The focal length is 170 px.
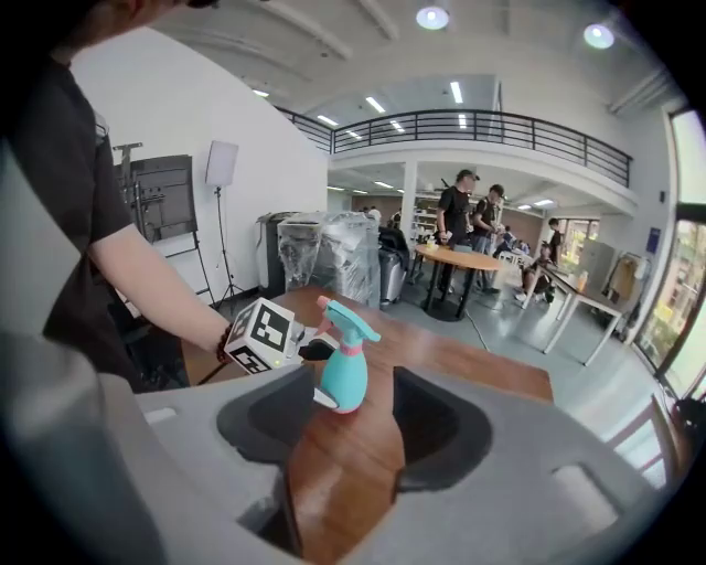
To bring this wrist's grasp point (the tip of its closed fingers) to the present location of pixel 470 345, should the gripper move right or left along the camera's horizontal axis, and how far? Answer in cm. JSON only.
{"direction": "right", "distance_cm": 35.6}

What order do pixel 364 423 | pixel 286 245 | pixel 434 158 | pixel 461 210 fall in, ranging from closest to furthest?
pixel 364 423
pixel 286 245
pixel 461 210
pixel 434 158

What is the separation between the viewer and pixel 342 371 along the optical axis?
8.96 inches

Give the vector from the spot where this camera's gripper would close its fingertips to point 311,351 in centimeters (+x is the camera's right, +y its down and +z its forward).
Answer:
(-7.2, 7.1, 18.2)

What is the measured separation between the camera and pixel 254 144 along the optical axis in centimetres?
138.3

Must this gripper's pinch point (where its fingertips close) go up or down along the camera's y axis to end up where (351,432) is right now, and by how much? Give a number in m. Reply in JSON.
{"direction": "down", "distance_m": 0.212}

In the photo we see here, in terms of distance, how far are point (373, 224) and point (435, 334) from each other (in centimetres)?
90.6

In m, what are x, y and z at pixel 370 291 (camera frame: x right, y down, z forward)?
(0.118, 0.063, 1.288)

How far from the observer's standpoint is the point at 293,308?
59.4cm

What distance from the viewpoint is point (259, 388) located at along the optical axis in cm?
6.4

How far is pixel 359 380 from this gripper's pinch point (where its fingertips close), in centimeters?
16.0

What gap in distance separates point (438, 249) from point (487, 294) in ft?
4.90

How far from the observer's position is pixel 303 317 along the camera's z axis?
21.74 inches

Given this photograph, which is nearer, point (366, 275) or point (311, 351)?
point (311, 351)

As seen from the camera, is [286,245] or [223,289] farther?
[223,289]

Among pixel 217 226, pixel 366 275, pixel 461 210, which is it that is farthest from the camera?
pixel 461 210

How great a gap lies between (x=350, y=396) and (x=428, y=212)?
4.03 meters

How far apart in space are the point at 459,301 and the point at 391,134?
414.5cm

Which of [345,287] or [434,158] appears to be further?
[434,158]

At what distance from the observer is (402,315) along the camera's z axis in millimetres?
1779

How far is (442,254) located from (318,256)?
1222mm

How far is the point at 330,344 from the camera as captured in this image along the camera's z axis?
11.69 inches

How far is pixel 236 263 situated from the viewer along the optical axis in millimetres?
1618

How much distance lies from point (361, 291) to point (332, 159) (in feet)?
14.90

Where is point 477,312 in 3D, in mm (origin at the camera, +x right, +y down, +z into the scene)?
(1564, 371, 1843)

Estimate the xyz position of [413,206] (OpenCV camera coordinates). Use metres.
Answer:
(1.305, -1.727, 3.436)

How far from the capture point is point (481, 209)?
188.2 centimetres
